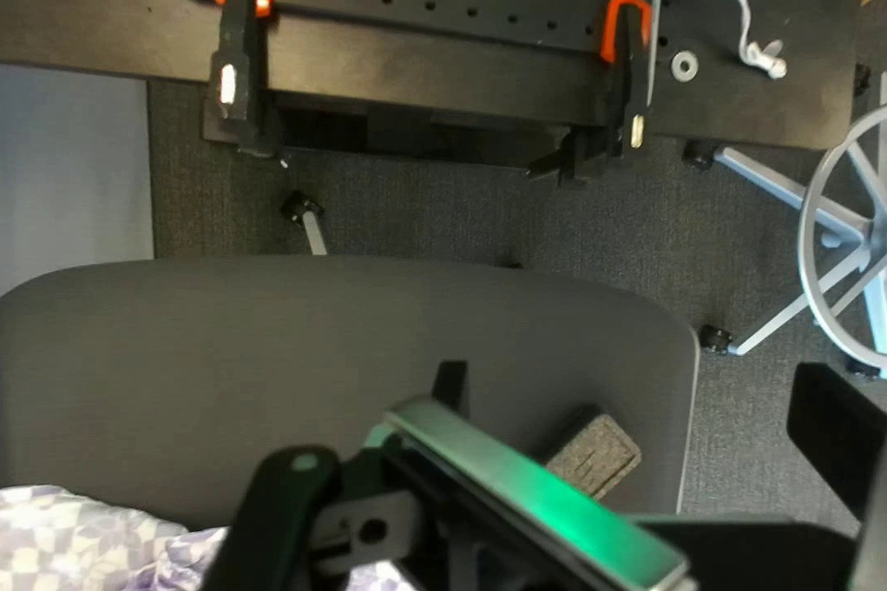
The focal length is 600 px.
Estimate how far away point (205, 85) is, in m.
0.359
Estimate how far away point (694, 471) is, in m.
1.404
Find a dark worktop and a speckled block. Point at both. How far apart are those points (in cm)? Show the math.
Dark worktop: at (450, 57), depth ~ 38.3 cm
Speckled block: at (602, 452), depth ~ 43.0 cm
Difference across the image ~ 28.3 cm
Depth difference = 43.0 - 38.3 = 4.7 cm
Straight-line distance = sqrt(difference across the image**2 + depth difference**2) = sqrt(28.3**2 + 4.7**2) = 28.7 cm
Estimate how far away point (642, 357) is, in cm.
46.0
